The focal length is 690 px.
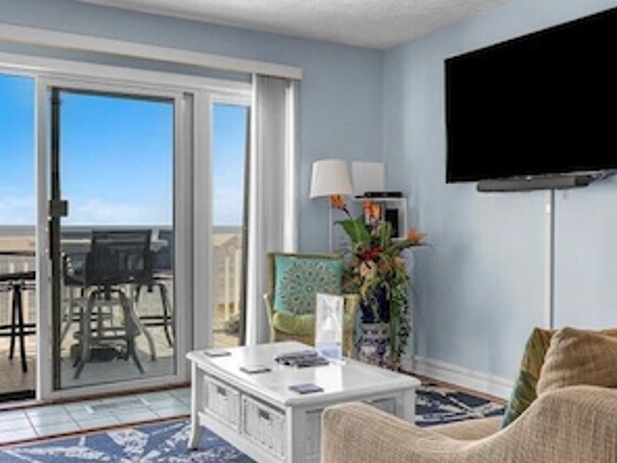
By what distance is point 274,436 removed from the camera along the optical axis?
2.66 meters

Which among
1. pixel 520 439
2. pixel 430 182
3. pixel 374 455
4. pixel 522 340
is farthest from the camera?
pixel 430 182

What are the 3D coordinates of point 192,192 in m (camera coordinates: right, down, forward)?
(-0.79, -0.26, 4.78)

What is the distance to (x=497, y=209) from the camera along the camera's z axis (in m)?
4.32

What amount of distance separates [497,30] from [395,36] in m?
0.91

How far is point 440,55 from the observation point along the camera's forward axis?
189 inches

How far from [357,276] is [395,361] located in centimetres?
68

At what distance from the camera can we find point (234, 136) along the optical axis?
5030 mm

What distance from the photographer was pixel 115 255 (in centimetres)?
459

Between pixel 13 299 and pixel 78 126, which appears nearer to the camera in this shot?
pixel 78 126

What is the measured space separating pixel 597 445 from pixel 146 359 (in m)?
4.08

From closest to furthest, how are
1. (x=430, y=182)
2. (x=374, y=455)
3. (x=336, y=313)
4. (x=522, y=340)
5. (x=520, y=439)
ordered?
(x=520, y=439) → (x=374, y=455) → (x=336, y=313) → (x=522, y=340) → (x=430, y=182)

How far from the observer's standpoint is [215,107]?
493cm

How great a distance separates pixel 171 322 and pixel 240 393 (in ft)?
6.64

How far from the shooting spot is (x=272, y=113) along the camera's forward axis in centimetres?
494

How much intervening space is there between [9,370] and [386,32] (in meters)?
3.73

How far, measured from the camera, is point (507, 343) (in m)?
4.21

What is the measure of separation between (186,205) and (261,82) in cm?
102

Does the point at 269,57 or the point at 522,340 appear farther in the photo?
the point at 269,57

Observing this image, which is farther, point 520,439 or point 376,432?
point 376,432

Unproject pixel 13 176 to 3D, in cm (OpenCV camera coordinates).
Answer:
(-243, -45, 584)

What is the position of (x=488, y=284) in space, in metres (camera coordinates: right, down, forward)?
(1.17, 0.34, 4.38)

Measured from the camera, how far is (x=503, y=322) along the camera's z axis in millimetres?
4254
